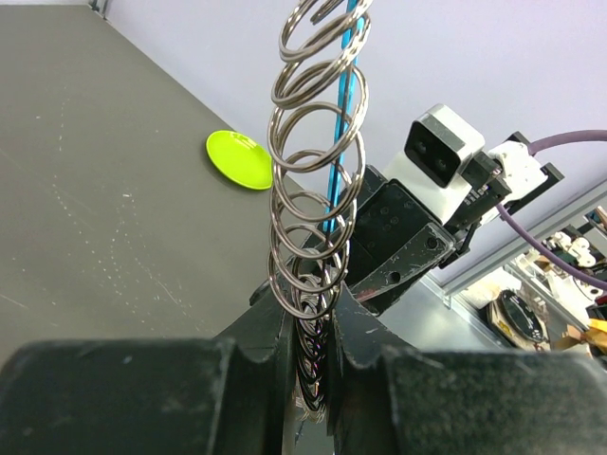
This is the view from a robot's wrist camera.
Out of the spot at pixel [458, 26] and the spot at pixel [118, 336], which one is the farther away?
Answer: spot at pixel [458, 26]
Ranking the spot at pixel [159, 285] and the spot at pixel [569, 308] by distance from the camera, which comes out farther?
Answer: spot at pixel [569, 308]
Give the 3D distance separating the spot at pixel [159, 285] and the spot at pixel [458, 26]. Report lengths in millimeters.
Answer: 626
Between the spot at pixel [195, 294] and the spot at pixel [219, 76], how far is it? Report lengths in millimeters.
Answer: 521
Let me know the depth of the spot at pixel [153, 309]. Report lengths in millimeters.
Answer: 446
